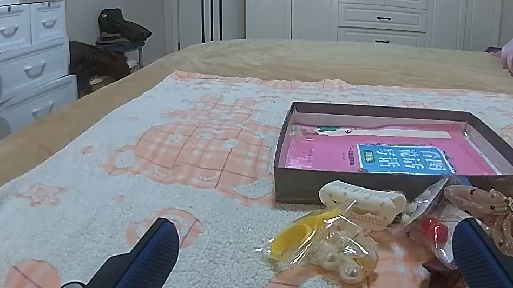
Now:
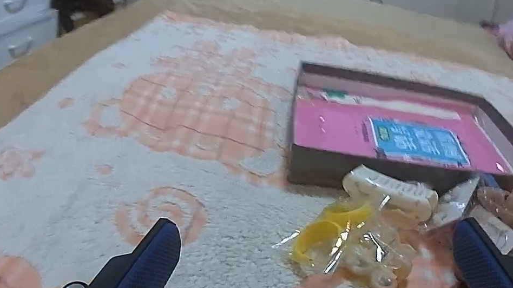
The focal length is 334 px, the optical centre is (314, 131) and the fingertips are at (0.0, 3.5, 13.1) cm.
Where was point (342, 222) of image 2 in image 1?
[311, 223]
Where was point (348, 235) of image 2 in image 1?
[316, 233]
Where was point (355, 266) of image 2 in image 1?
[326, 261]
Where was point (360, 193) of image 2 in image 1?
[334, 203]
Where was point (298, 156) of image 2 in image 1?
[282, 177]
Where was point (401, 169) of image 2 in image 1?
[374, 180]
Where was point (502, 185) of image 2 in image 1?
[476, 183]
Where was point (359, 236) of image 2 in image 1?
[326, 233]
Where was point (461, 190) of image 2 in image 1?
[430, 191]
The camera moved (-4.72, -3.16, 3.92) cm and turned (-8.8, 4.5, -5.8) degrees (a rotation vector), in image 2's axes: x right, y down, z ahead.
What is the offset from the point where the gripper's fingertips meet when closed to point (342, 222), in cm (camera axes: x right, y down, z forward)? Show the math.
Same point in image 1: (311, 223)
Lens distortion: small
Corrected for the turn = (311, 223) rotated by (8.8, -4.5, 5.8) degrees = (279, 168)
Parallax in x = 279 - 342 = -63 px
Pixels from centre = 279 - 314 = -35 px
Depth = (focal length · move right - pixels from centre · move ahead) / parallax = (334 · (-4.72) - (-35) · 3.92) / (-63) = (-1576.48 - (-137.2)) / (-63) = -1439.28 / (-63) = 22.8 cm
Right of the camera ≈ 2.0 cm
Down from the camera ≈ 6.4 cm
Offset = (right, down, depth) - fingertips = (2.0, 6.4, 22.8) - (0.0, 3.5, 13.1) = (2.0, 2.9, 9.7) cm
If I closed now, would that point be between the fingertips? no
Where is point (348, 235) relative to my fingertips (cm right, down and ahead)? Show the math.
Same point in image 1: (316, 233)
Lens distortion: small
Corrected for the turn = (316, 233) rotated by (8.8, -4.5, 5.8) degrees = (283, 178)
Parallax in x = 283 - 348 = -65 px
Pixels from centre = 283 - 314 = -31 px
Depth = (focal length · move right - pixels from centre · move ahead) / parallax = (334 · (-4.72) - (-31) · 3.92) / (-65) = (-1576.48 - (-121.52)) / (-65) = -1454.96 / (-65) = 22.4 cm
Right of the camera ≈ 2.4 cm
Down from the camera ≈ 7.2 cm
Offset = (right, down, depth) - fingertips = (2.4, 7.2, 22.4) - (0.0, 3.5, 13.1) = (2.4, 3.7, 9.3) cm
If I closed now, would that point be between the fingertips? no
